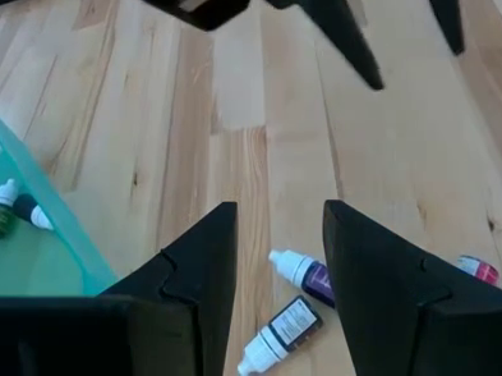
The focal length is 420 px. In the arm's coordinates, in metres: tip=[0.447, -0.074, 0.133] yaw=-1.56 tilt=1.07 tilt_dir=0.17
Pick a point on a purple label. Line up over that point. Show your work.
Purple label: at (303, 275)
Where the gripper would land: (340, 350)
Offset right in the image ≈ -0.013 m
Offset up in the image ≈ 0.033 m
Image right, in the arm's axes = (cos(yaw), sin(yaw)) = (cos(-1.56), sin(-1.56)) = (0.011, -1.000)
Image up, in the arm's axes = (-sin(yaw), cos(yaw)) = (1.000, 0.011)
Move = offset right · image right + offset up · image up = -0.013 · (0.011, -1.000) + 0.033 · (1.000, 0.011) = (0.033, 0.013) m
Target = tip + move = (0.447, -0.074) + (0.033, 0.013) = (0.480, -0.061) m
Length of the move = √(0.033² + 0.013²) = 0.035 m
Lined up already (within 0.02 m)? 0.035 ≥ 0.02, so no
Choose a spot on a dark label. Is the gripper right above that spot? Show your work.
Dark label: at (277, 330)
Where the gripper would land: (340, 350)
Offset right in the image ≈ -0.028 m
Offset up in the image ≈ 0.006 m
Image right, in the arm's axes = (cos(yaw), sin(yaw)) = (cos(-1.56), sin(-1.56)) = (0.011, -1.000)
Image up, in the arm's axes = (-sin(yaw), cos(yaw)) = (1.000, 0.011)
Move = offset right · image right + offset up · image up = -0.028 · (0.011, -1.000) + 0.006 · (1.000, 0.011) = (0.006, 0.028) m
Target = tip + move = (0.447, -0.074) + (0.006, 0.028) = (0.453, -0.046) m
Length of the move = √(0.006² + 0.028²) = 0.029 m
Lined up (within 0.02 m)? 0.029 ≥ 0.02, so no
